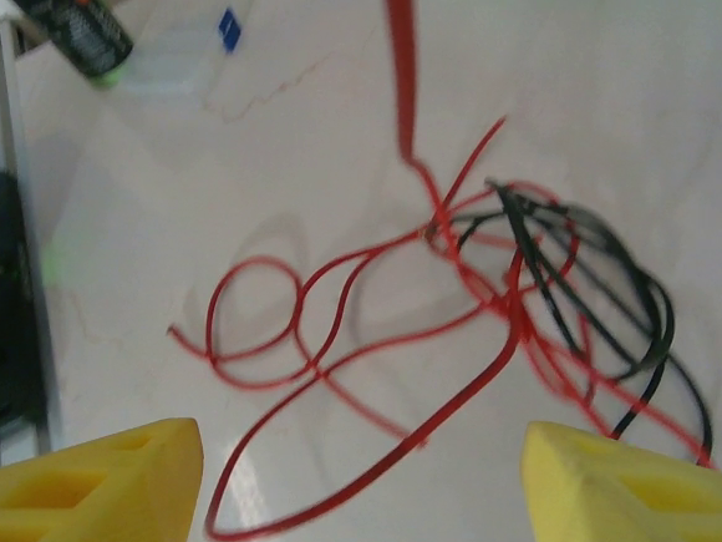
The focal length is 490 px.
[request] From where this photo was taken, how far away is pixel [403, 272]?
[reply] 25.2 cm
[request] From where this photo was taken, how far away is pixel [45, 460]?
[reply] 7.3 cm
[request] From where this photo was taken, how far away is pixel [644, 437]?
[reply] 19.8 cm
